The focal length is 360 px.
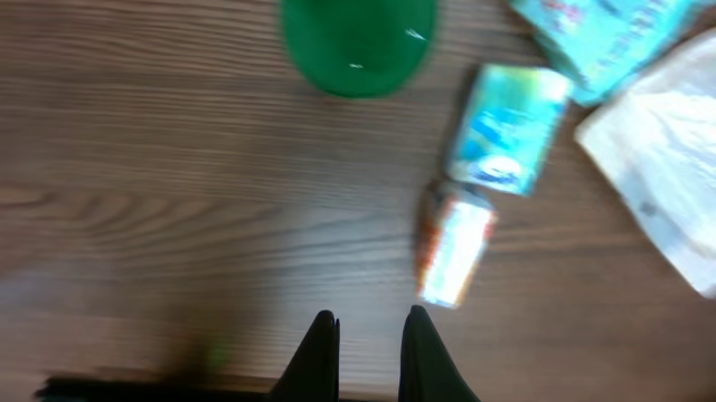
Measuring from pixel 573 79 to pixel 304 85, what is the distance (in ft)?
0.534

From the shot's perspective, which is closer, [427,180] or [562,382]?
[427,180]

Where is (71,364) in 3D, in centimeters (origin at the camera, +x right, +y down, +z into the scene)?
(-28.3, 16.0, 35.4)

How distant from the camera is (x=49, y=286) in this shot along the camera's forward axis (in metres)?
0.315

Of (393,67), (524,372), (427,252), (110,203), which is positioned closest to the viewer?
(393,67)

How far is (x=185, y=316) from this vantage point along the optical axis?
0.320 meters

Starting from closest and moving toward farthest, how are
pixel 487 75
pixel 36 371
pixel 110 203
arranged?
pixel 487 75, pixel 110 203, pixel 36 371

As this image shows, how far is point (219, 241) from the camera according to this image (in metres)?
0.287

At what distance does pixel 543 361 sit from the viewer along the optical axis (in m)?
0.320

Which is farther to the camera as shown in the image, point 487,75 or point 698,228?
point 698,228

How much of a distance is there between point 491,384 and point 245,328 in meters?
0.232

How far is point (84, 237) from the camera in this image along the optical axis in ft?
0.958

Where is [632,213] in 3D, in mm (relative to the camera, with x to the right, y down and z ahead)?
(196, 8, 258)

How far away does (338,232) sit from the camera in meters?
0.278

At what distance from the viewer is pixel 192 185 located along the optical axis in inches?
10.57

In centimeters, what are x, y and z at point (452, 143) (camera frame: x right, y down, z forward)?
(6.3, -4.0, 24.5)

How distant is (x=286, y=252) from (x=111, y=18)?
194 millimetres

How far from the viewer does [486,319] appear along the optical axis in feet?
1.000

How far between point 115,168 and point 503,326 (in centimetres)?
33.2

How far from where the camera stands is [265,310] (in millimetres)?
313

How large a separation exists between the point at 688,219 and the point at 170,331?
415mm

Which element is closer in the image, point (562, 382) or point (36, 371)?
point (562, 382)

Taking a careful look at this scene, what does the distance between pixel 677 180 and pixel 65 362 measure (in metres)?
0.536
